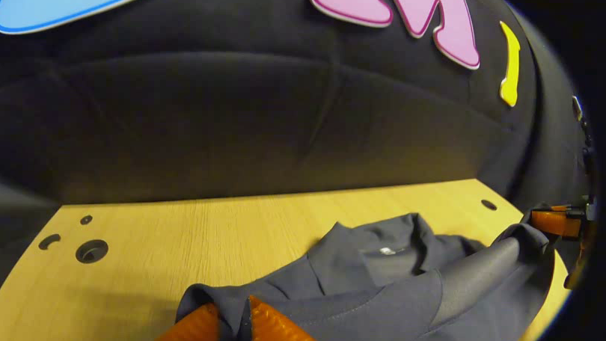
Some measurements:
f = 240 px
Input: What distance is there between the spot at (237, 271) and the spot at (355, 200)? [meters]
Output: approx 0.255 meters
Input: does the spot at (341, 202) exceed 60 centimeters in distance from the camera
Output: no
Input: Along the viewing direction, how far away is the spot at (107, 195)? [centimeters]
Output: I'd say 28.3 centimeters.
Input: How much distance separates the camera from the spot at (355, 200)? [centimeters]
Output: Depth: 42.7 centimeters.
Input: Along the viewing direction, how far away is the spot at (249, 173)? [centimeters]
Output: 34.6 centimeters, roughly.
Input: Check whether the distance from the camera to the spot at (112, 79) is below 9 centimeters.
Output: no
